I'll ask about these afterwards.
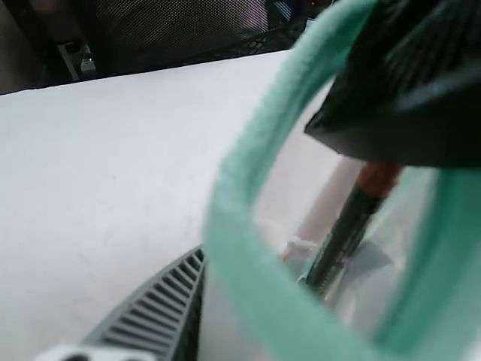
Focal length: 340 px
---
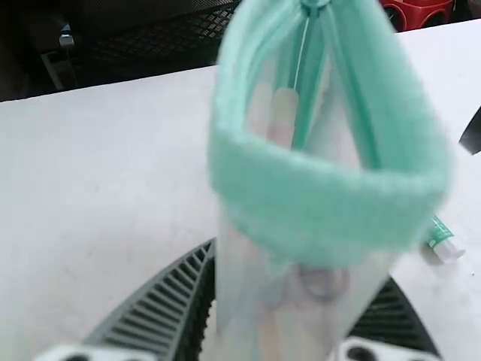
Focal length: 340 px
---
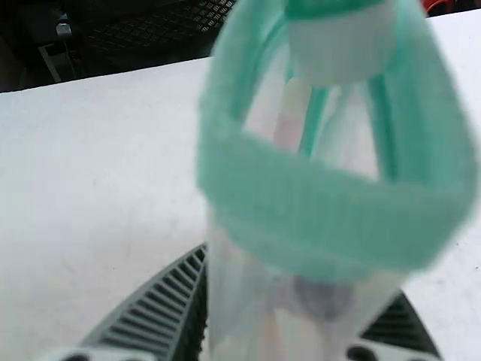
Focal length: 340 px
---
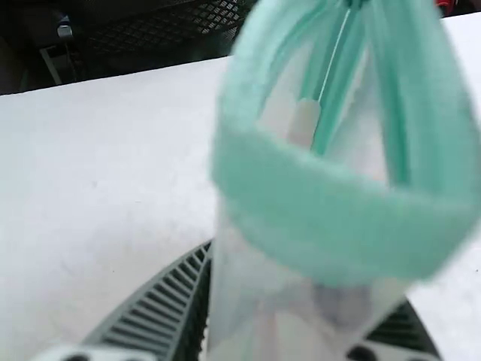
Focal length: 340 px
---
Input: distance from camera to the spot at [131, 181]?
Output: 12.8 inches
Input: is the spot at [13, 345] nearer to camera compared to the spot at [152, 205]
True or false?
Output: true
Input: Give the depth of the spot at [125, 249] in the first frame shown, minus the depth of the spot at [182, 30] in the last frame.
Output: -15.0 inches
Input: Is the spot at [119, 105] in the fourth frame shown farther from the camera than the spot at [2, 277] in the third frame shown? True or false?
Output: true
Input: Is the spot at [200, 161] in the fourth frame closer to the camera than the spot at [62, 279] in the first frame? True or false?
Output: false
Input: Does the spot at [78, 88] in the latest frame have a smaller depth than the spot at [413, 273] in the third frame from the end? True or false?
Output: false
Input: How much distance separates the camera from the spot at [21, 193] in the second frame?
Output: 13.0 inches
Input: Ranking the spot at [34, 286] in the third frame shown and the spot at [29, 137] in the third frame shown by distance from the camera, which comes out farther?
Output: the spot at [29, 137] in the third frame shown
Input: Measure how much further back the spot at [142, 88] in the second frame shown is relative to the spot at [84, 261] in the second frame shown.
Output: 6.7 inches
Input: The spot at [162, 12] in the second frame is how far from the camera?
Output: 24.7 inches
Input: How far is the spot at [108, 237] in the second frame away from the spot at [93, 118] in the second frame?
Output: 7.1 inches
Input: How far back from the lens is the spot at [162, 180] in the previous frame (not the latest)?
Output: 12.6 inches
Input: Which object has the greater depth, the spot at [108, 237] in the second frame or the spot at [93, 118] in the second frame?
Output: the spot at [93, 118] in the second frame
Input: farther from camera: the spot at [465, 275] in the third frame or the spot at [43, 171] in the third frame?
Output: the spot at [43, 171] in the third frame
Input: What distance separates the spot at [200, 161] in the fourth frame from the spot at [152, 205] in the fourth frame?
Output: 2.6 inches
